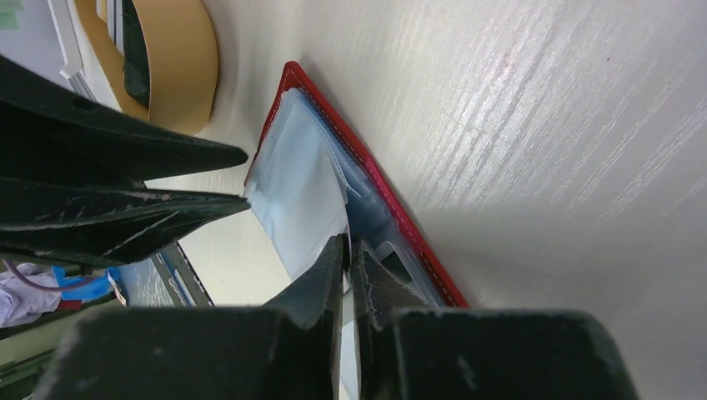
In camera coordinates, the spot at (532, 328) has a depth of 3.2 cm.
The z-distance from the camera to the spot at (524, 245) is 10.9 cm.
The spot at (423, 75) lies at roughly 12.1 cm from the camera.
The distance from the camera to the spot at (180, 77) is 20.4 cm.
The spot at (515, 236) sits 11.0 cm from the camera.
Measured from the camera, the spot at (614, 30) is 8.1 cm away.
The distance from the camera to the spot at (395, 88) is 13.0 cm.
